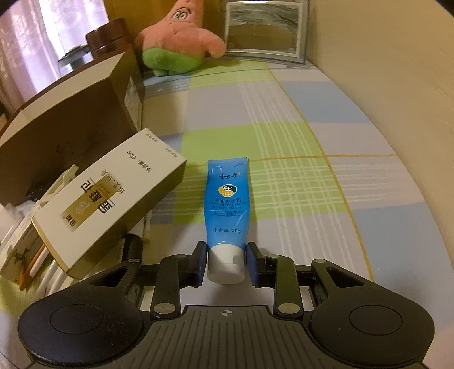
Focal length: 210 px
Q1. Teleop here, how wide is the blue tube seen at (227, 206) so I can set the jaws? Use inches. Tell me briefly.
A1. Something like 1.2 inches.

